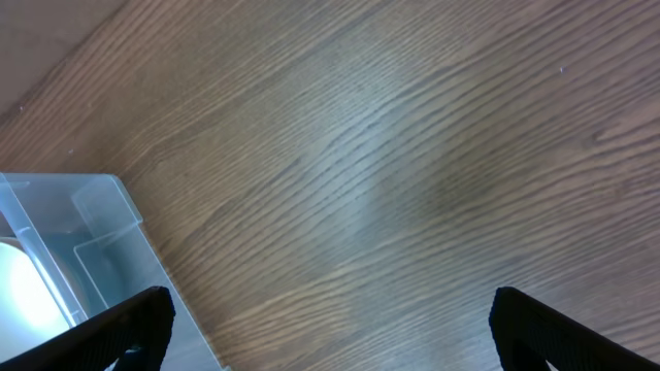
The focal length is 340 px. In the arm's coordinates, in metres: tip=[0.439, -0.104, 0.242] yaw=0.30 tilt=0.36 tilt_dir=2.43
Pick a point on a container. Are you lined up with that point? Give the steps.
Container: at (80, 221)
Going straight down, the gripper lands at: (377, 189)
Offset right in the picture ≈ -0.354 m
Offset up in the picture ≈ -0.049 m
Picture right, in the arm's axes = (cos(yaw), sin(yaw)) = (cos(0.30), sin(0.30)) = (0.955, 0.296)
Picture up, in the arm's axes = (-sin(yaw), cos(yaw)) = (-0.296, 0.955)
Move = offset right * picture right + offset up * picture up = -0.354 * (0.955, 0.296) + (-0.049) * (-0.296, 0.955) = (-0.324, -0.152) m
New position = tip + move = (0.439, -0.104) + (-0.324, -0.152) = (0.115, -0.256) m
Distance to move = sqrt((-0.324)^2 + (-0.152)^2) = 0.358 m
Lined up (within 0.02 m)? 0.358 >= 0.02, so no
